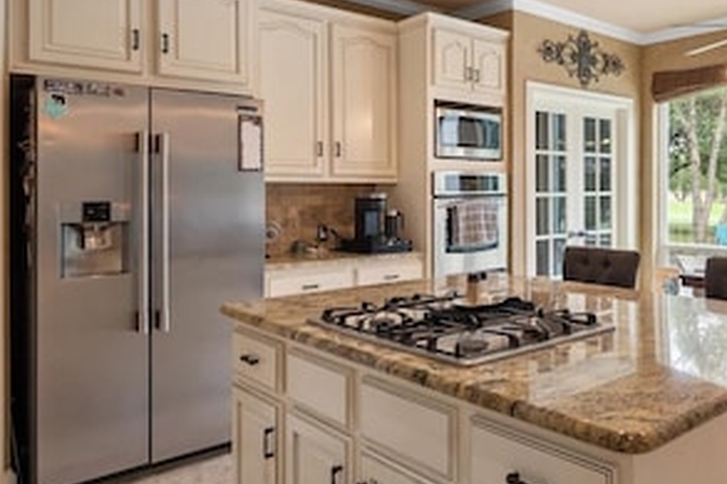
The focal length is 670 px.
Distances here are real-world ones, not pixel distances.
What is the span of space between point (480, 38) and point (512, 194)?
3.72 feet

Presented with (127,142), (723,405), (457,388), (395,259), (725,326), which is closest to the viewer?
(723,405)

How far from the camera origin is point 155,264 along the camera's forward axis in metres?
3.34

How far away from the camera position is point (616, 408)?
3.75 ft

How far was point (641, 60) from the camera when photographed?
5.46 metres

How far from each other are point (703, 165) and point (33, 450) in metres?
4.76

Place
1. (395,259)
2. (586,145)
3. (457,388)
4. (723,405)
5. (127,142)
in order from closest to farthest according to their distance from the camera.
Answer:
(723,405)
(457,388)
(127,142)
(395,259)
(586,145)

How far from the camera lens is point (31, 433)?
3230 millimetres

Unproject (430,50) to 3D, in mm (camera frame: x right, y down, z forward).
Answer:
(450, -1240, 4293)

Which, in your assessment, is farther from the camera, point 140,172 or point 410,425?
point 140,172

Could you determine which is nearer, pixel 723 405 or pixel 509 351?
pixel 723 405

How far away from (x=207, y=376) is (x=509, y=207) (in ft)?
7.60

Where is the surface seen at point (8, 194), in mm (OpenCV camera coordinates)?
(-1370, -212, 3186)

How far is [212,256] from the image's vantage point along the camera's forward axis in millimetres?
3502

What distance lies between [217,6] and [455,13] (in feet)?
6.95

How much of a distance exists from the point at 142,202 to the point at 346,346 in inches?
72.1

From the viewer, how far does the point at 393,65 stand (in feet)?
14.9

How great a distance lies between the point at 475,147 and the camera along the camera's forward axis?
4526 millimetres

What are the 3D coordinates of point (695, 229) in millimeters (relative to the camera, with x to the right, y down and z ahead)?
(2818, -93, 5228)

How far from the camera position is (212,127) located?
3466mm

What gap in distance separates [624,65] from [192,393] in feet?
13.5

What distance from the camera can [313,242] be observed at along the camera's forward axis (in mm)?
4628

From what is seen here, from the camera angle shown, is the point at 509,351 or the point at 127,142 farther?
the point at 127,142
